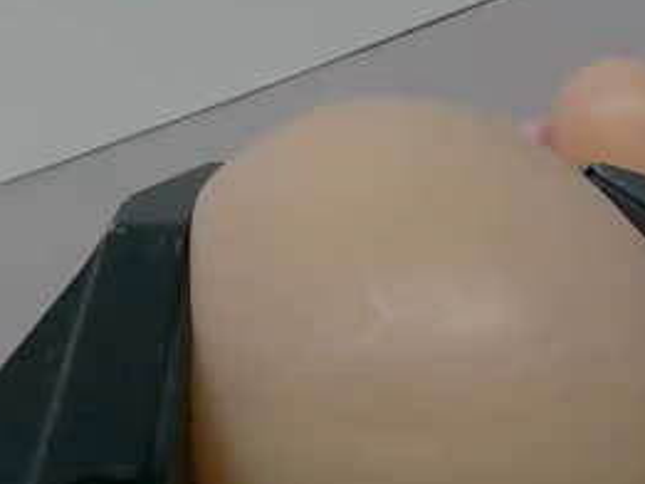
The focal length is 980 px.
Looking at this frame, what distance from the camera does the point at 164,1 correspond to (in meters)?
0.398

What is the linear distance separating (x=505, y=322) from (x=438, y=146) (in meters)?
0.017

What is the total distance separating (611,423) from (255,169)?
3.3 cm

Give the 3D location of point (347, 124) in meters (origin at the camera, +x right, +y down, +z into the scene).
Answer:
(0.002, -0.010, 0.079)

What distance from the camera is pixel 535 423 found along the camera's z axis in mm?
63

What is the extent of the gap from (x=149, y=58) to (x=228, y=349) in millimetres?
302

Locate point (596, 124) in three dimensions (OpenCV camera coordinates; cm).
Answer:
(6.5, -2.8, 23.1)

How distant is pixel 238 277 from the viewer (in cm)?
7.1

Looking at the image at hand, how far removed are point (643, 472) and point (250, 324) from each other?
1.08 inches

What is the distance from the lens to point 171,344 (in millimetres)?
68

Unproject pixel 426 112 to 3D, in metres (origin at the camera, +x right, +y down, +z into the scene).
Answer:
(0.009, -0.011, 0.082)

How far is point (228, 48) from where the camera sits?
0.358m

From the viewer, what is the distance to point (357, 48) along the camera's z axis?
352 mm

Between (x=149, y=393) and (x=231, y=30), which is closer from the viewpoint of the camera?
(x=149, y=393)

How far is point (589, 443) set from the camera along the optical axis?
0.206 ft

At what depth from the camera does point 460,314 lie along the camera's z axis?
6.5 centimetres

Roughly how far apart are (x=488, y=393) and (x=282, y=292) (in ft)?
0.051

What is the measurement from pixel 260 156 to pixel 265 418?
0.023 m

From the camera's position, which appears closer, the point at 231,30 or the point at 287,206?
the point at 287,206

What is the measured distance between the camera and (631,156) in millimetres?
228
